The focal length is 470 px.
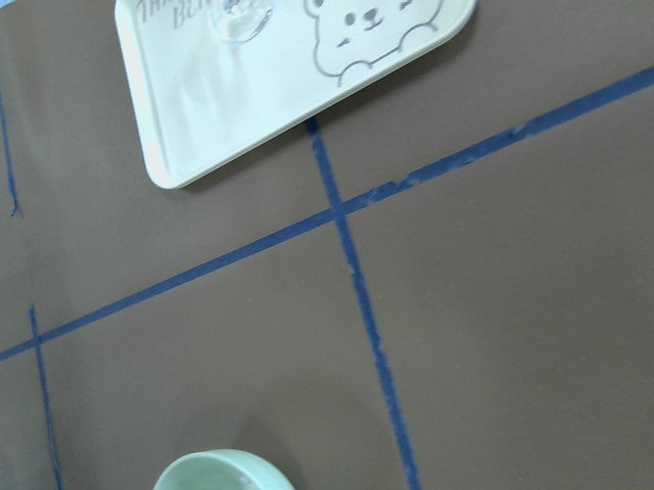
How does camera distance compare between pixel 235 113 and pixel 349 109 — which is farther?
pixel 235 113

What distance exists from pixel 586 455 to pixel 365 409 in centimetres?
14.0

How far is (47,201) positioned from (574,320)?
53.3 centimetres

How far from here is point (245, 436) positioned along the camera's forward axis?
0.39 m

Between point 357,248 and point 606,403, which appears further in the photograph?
point 357,248

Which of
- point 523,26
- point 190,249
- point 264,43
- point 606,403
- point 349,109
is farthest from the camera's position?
point 190,249

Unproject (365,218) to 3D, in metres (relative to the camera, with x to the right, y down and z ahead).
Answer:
(0.027, -0.018, 0.344)

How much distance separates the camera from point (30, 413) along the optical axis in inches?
20.82

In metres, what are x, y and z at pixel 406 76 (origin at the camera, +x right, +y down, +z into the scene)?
(0.055, -0.118, 0.333)

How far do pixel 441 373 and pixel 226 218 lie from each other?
0.22m

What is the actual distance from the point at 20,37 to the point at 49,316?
13.43 inches

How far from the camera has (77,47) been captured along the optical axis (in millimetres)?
515

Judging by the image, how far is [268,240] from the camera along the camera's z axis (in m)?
0.39

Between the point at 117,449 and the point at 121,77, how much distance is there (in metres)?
0.37

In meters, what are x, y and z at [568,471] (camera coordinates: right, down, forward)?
(0.142, 0.134, 0.277)

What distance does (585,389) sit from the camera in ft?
0.90

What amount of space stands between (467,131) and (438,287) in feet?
0.35

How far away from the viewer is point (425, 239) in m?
0.32

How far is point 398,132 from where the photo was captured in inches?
13.17

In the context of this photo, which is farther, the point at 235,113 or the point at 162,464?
the point at 162,464

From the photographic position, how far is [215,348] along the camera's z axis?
40.7cm

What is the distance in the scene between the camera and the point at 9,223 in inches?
22.22

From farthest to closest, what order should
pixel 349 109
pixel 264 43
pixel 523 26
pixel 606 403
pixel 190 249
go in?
1. pixel 190 249
2. pixel 264 43
3. pixel 349 109
4. pixel 523 26
5. pixel 606 403
